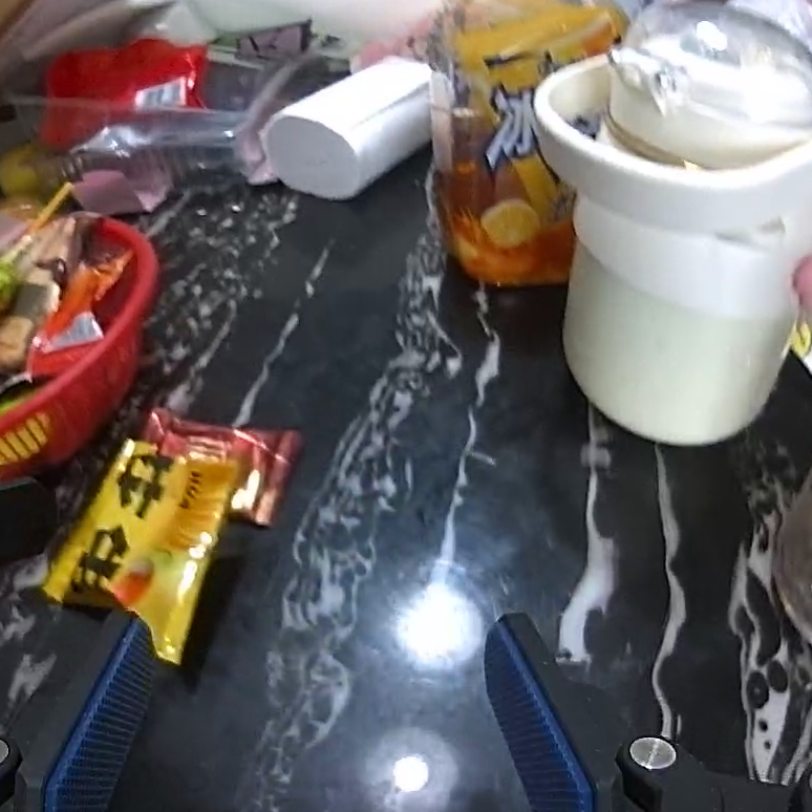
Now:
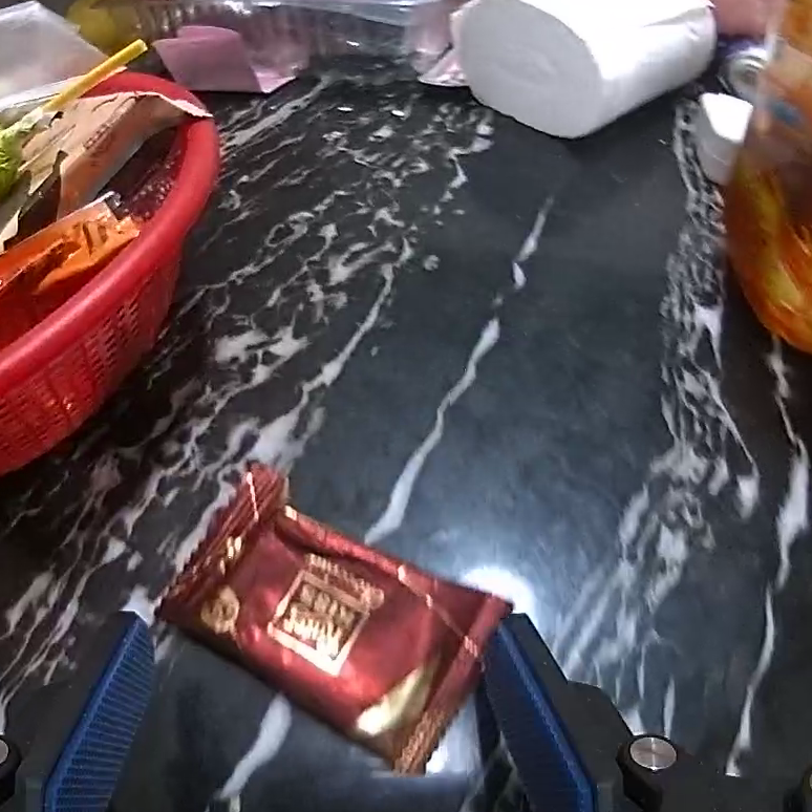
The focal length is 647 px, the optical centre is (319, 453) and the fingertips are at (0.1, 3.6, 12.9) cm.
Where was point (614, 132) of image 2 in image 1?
[379, 187]
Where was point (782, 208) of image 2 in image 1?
[449, 202]
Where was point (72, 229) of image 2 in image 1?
[79, 308]
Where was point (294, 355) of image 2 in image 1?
[184, 356]
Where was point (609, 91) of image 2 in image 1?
[362, 162]
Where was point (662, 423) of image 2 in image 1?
[395, 343]
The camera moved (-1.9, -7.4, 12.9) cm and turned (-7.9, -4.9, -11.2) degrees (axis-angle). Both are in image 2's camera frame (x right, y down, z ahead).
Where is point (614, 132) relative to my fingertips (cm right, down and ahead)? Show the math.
In image 1: (379, 187)
Lens distortion: too large to triangulate
Depth ≈ 24.4 cm
Right of the camera ≈ 13.3 cm
Down from the camera ≈ -14.5 cm
Offset = (right, down, depth) - fingertips = (13.3, -14.5, 24.4) - (0.1, 3.6, 12.9) = (13.2, -18.1, 11.5) cm
Between the fingers? no
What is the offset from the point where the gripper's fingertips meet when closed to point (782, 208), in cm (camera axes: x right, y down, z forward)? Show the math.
In image 1: (449, 202)
Lens distortion: too large to triangulate
Depth ≈ 14.3 cm
Right of the camera ≈ 13.5 cm
Down from the camera ≈ -7.2 cm
Offset = (right, down, depth) - fingertips = (13.5, -7.2, 14.3) - (0.1, 3.6, 12.9) = (13.4, -10.8, 1.4) cm
Between the fingers? no
